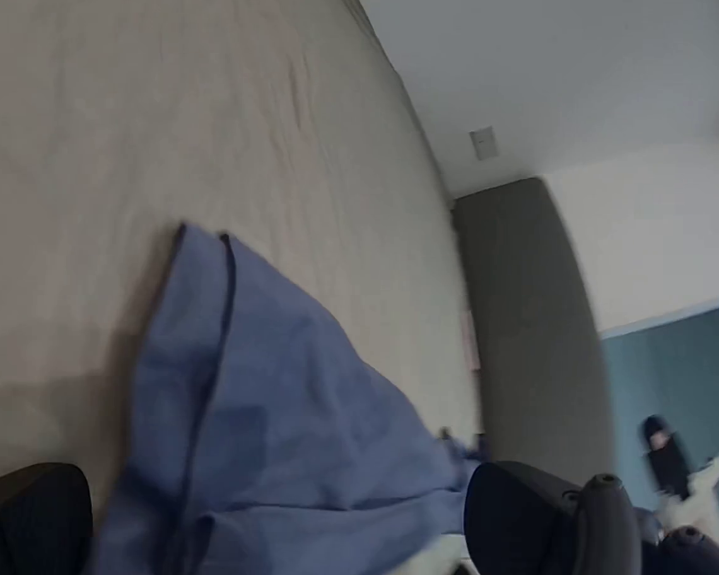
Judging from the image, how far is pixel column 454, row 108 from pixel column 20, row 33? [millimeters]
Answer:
1583 millimeters
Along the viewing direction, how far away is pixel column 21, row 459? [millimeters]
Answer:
57 millimeters
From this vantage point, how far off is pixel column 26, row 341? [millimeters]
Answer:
66 millimeters
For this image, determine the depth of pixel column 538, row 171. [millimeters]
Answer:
1636 millimeters
